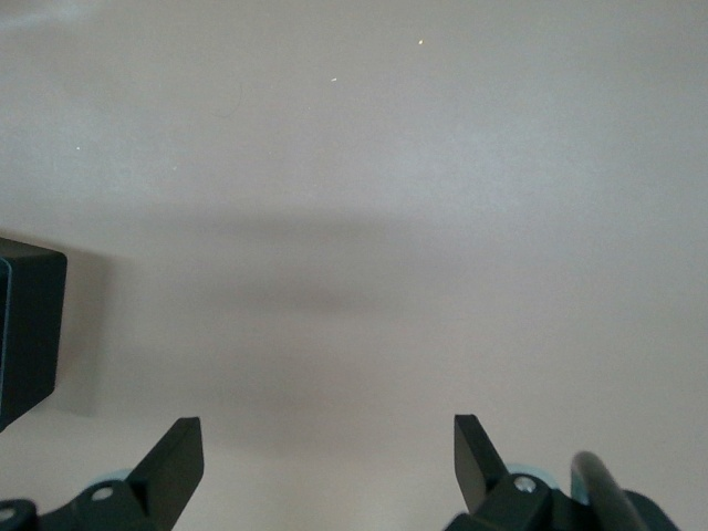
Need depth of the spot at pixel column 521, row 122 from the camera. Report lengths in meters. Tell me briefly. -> The spot at pixel column 521, row 122 is at a depth of 0.523 meters.
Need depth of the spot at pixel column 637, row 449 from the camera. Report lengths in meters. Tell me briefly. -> The spot at pixel column 637, row 449 is at a depth of 0.577 meters.
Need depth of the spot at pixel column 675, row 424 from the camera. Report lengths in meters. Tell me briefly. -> The spot at pixel column 675, row 424 is at a depth of 0.566 meters.
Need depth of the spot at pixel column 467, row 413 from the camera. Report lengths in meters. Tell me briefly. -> The spot at pixel column 467, row 413 is at a depth of 0.592 meters.
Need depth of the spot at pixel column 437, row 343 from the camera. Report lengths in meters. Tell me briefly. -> The spot at pixel column 437, row 343 is at a depth of 0.580 meters.
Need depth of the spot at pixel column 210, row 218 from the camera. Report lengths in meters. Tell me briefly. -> The spot at pixel column 210, row 218 is at a depth of 0.581 meters.
